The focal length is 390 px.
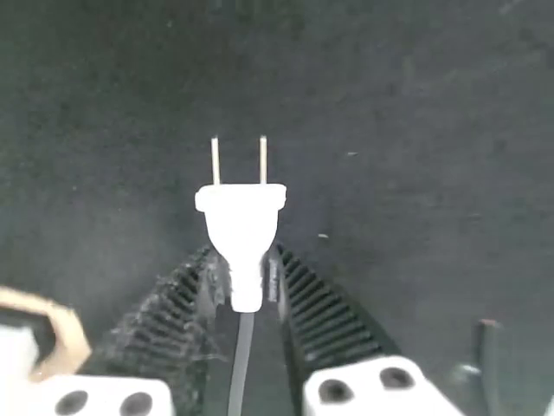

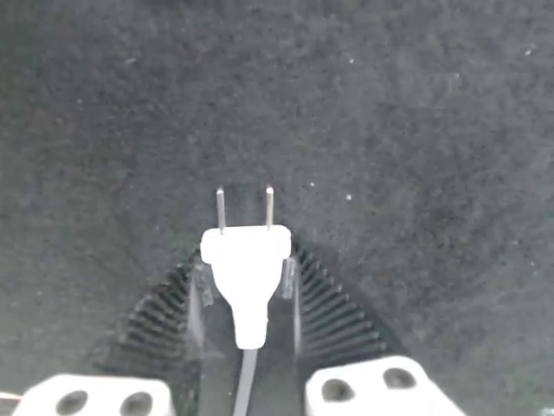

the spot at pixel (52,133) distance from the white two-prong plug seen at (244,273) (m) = 0.06
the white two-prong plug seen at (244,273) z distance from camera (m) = 0.11
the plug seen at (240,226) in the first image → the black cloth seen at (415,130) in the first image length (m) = 0.09
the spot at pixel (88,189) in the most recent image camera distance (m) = 0.11
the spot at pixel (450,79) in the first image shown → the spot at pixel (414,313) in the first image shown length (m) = 0.10
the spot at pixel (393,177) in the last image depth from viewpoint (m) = 0.11
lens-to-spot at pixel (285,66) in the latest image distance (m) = 0.10
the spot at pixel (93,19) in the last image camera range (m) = 0.09
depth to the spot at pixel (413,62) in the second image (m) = 0.10
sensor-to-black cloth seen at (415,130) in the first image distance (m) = 0.15
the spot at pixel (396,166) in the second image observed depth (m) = 0.11
